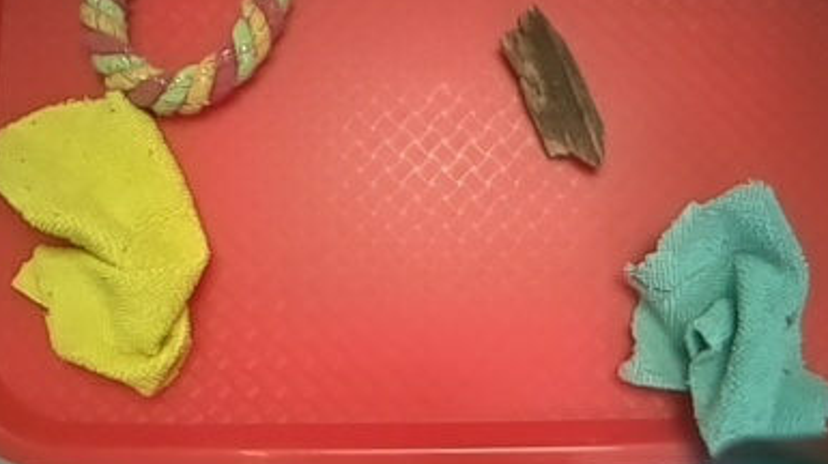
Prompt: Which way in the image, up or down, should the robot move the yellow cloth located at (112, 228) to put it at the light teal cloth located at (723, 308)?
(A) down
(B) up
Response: A

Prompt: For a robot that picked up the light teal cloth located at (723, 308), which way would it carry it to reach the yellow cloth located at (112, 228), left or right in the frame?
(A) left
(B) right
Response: A

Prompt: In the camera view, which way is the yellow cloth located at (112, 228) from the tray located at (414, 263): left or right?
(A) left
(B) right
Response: A

